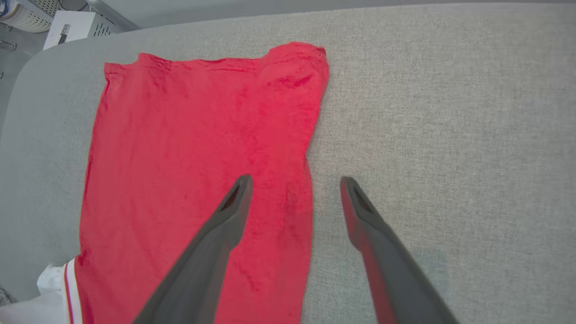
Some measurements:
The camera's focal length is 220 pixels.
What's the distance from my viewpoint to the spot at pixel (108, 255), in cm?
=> 25.0
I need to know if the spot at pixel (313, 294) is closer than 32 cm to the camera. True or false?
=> true
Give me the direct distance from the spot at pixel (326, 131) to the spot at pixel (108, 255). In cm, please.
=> 28.5
